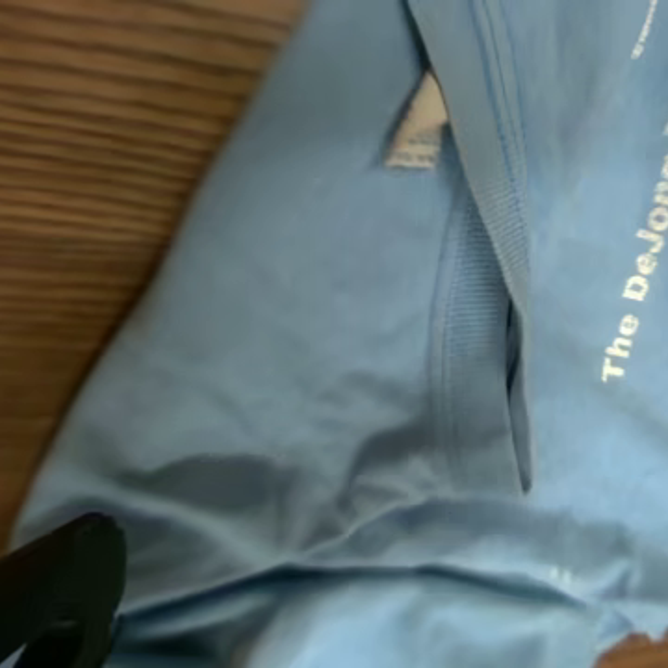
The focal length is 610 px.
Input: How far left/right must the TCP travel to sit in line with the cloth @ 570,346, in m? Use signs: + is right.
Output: 0.049
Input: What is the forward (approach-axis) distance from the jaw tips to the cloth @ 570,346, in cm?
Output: 9.3
